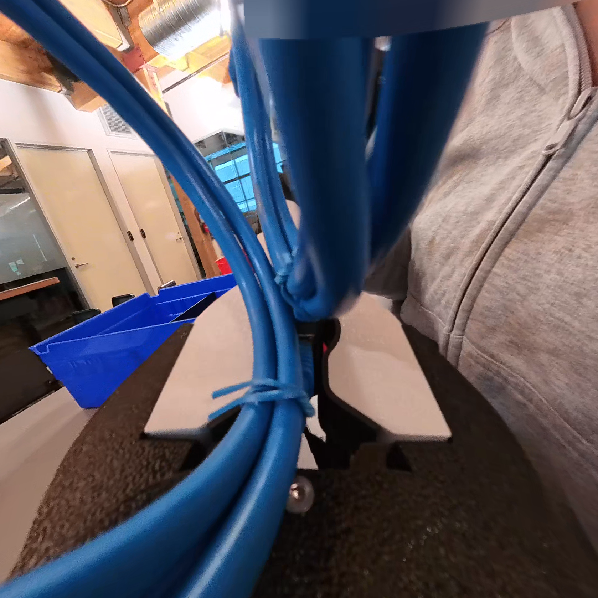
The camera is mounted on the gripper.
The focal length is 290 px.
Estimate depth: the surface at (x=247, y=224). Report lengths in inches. Approx. 3.3 in.
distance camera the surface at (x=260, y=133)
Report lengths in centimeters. Approx. 7.9 cm.
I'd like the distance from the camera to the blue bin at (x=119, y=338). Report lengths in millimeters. Approx. 311 mm.
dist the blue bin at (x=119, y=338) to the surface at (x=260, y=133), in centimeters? Approx. 31.0 cm.
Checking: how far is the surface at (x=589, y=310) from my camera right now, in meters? Approx. 0.118 m.
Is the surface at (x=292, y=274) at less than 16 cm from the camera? Yes.
